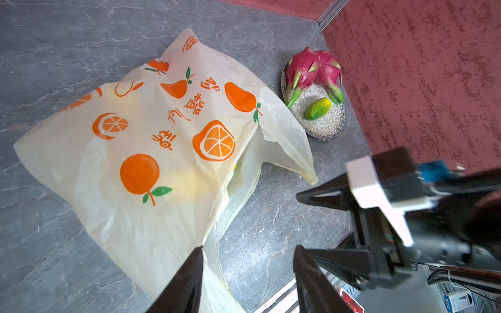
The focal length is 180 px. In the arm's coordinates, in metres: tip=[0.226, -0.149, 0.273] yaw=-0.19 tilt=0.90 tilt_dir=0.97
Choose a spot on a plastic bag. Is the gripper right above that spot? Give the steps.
Plastic bag: pixel (138, 152)
Going straight down, the gripper lands at: (183, 230)
Offset right in the image ≈ -0.076 m
Offset up in the image ≈ 0.086 m
Image right, in the arm's axes = (cos(yaw), sin(yaw)) = (cos(-0.19), sin(-0.19)) = (0.982, -0.189)
Image up, in the arm's axes = (-sin(yaw), cos(yaw)) = (0.189, 0.982)
Move = offset right × image right + offset up × image up = -0.076 × (0.982, -0.189) + 0.086 × (0.189, 0.982) = (-0.058, 0.099) m
New position = tip + move = (0.226, -0.149) + (-0.058, 0.099) = (0.168, -0.050) m
Length of the move = √((-0.058)² + 0.099²) = 0.115 m
Lined up (within 0.02 m)? 0.115 ≥ 0.02, so no
